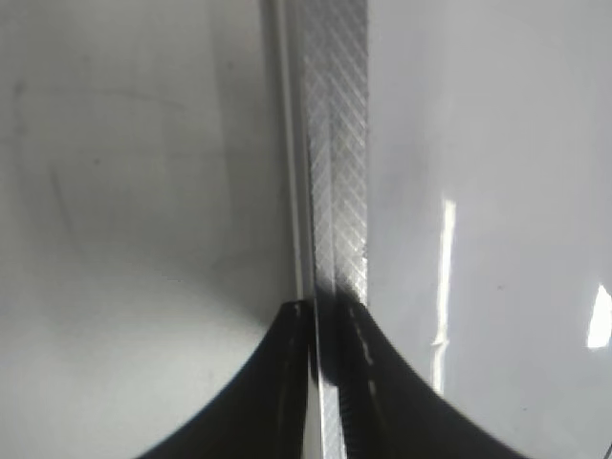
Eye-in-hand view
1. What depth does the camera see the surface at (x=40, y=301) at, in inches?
4.0 inches.
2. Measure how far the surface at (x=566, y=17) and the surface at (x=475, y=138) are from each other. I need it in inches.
1.4 inches.
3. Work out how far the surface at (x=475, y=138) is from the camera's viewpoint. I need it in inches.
4.6 inches.
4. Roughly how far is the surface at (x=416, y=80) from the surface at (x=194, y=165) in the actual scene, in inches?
2.1 inches.
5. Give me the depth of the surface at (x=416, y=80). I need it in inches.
4.3 inches.
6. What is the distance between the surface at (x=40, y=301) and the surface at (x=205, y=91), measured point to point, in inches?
2.2 inches.
